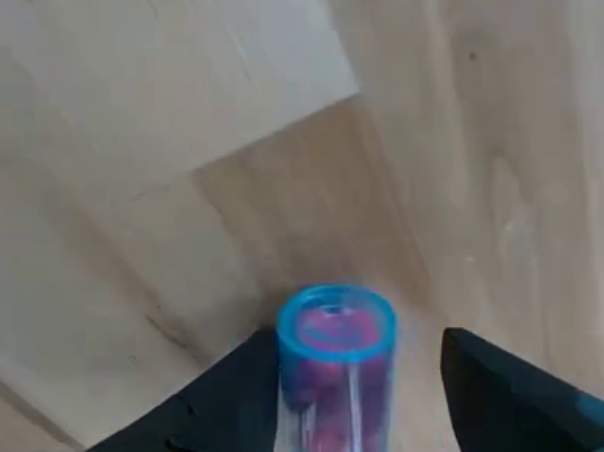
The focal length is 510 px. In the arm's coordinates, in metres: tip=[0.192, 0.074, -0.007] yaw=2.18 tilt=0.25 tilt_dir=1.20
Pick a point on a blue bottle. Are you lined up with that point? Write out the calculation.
Blue bottle: at (334, 402)
Where the gripper would land: (370, 347)
Error right in the image ≈ -0.009 m
Error up in the image ≈ -0.003 m
Image right, in the arm's axes = (cos(yaw), sin(yaw)) = (cos(2.18), sin(2.18)) = (-0.572, 0.820)
Image up, in the arm's axes = (-sin(yaw), cos(yaw)) = (-0.820, -0.572)
Move = error right · image right + error up · image up = -0.009 · (-0.572, 0.820) + (-0.003) · (-0.820, -0.572) = (0.008, -0.006) m
New position = tip + move = (0.192, 0.074) + (0.008, -0.006) = (0.200, 0.068) m
Distance to move = √(0.008² + (-0.006)²) = 0.010 m
Lined up (within 0.02 m)? 0.010 < 0.02, so yes
